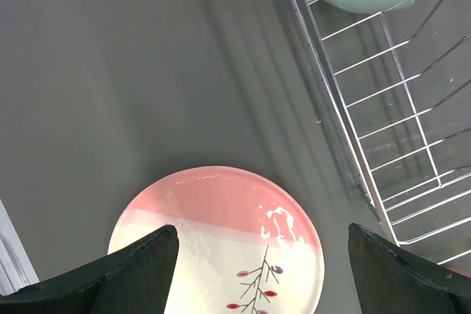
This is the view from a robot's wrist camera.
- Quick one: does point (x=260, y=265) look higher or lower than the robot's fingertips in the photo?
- Lower
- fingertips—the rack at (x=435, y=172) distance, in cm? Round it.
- 23 centimetres
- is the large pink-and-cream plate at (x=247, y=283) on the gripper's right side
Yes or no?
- No
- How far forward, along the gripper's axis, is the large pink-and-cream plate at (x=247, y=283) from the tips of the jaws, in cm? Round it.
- 5 centimetres
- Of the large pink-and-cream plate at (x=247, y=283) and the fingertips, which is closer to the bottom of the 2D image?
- The large pink-and-cream plate at (x=247, y=283)
